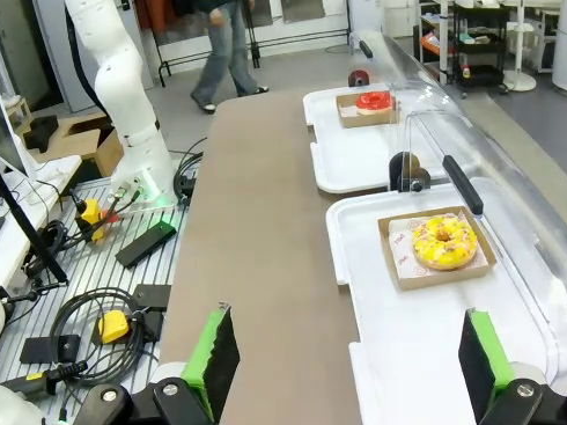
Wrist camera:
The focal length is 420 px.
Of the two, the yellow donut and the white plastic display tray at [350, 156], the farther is the white plastic display tray.
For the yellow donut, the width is 9.3 centimetres.
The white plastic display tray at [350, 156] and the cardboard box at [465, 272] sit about 37.5 centimetres from each other.
